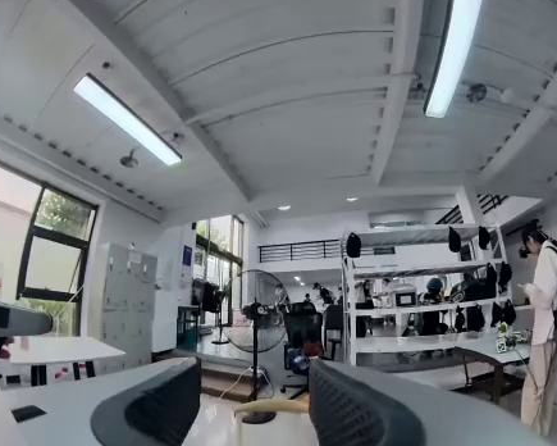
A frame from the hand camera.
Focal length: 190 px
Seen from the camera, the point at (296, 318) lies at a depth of 100.1 inches.
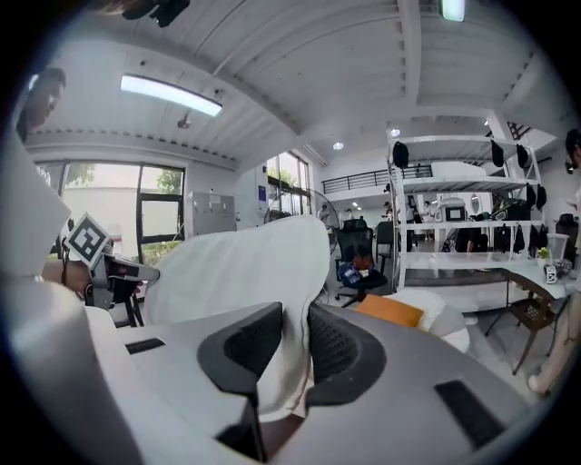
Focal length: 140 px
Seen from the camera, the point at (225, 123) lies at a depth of 81.6 inches.
